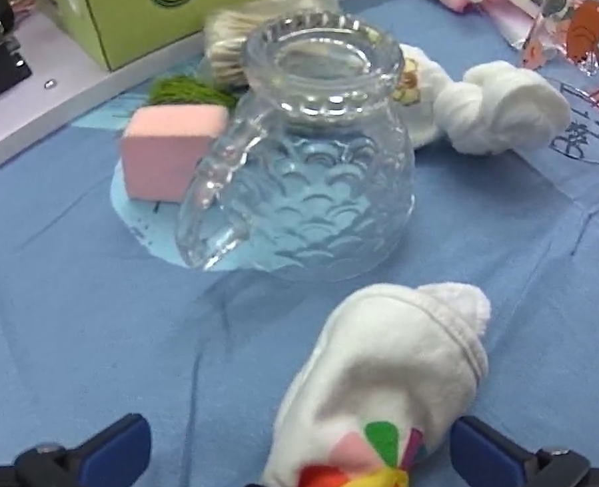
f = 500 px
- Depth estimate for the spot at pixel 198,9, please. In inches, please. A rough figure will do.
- It's roughly 11 in from the lens.
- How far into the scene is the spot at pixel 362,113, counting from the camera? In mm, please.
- The depth is 150 mm.
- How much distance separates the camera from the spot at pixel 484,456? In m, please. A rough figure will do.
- 0.11 m from the camera.
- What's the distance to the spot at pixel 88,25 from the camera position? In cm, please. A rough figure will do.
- Around 24 cm.
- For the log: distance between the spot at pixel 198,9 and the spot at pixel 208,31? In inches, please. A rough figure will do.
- Approximately 1 in.
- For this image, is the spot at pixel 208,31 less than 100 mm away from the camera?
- Nope
